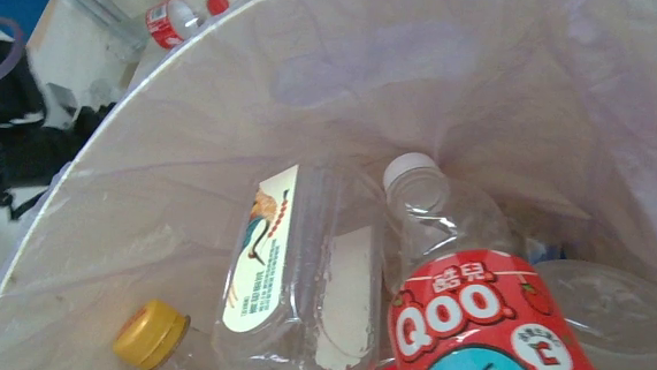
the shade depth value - Not visible
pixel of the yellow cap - (150, 334)
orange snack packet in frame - No
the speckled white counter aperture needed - Not in the image
